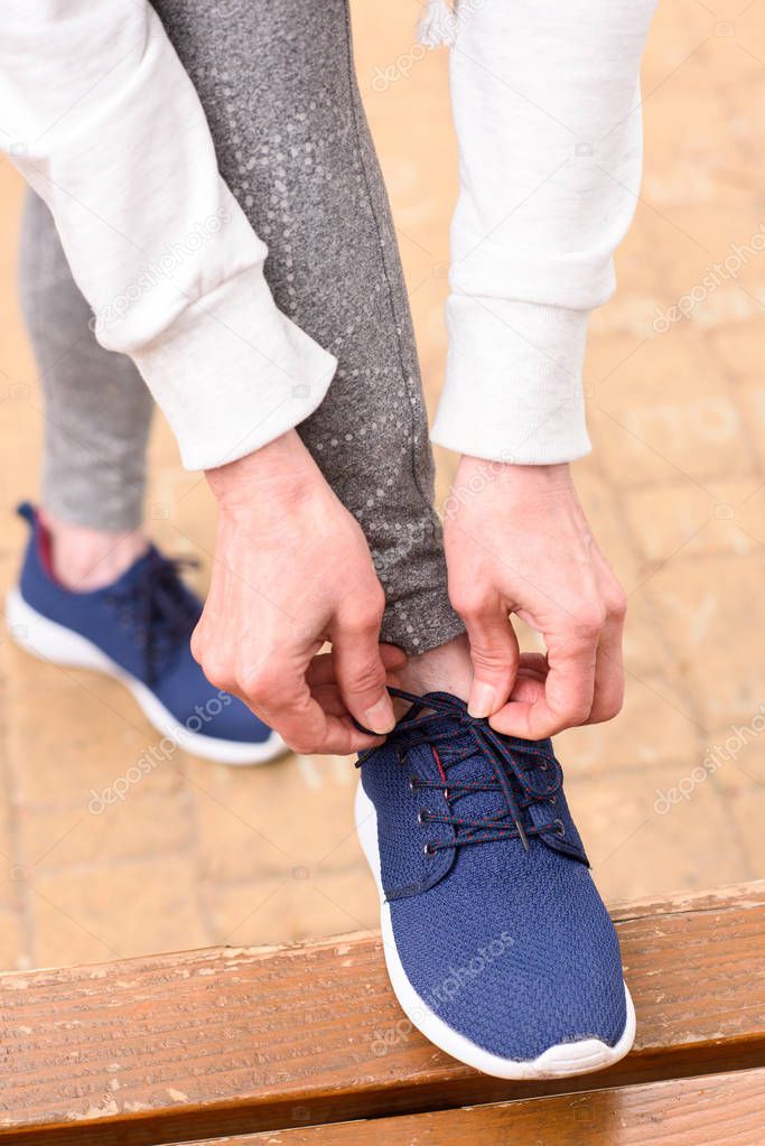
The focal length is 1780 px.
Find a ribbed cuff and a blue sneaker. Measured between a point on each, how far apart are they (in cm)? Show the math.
Ribbed cuff: at (234, 372), depth ≈ 70.3 cm
Blue sneaker: at (491, 898), depth ≈ 73.4 cm
Gap in the image plane ≈ 23.7 cm
Depth gap = 73.4 - 70.3 = 3.1 cm
Total distance = √(gap in the image plane² + depth gap²) = √(23.7² + 3.1²) = 23.9 cm
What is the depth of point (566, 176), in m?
0.716
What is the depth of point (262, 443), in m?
0.708
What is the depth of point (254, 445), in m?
0.708
